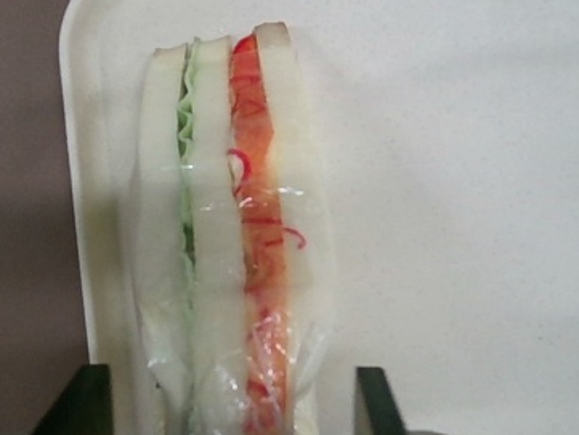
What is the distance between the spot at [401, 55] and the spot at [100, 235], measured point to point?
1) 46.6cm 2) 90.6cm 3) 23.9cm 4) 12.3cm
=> 4) 12.3cm
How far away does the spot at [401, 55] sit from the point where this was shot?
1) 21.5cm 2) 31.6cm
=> 1) 21.5cm
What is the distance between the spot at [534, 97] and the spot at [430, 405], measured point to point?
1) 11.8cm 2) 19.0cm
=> 1) 11.8cm
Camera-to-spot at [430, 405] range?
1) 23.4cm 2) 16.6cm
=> 1) 23.4cm
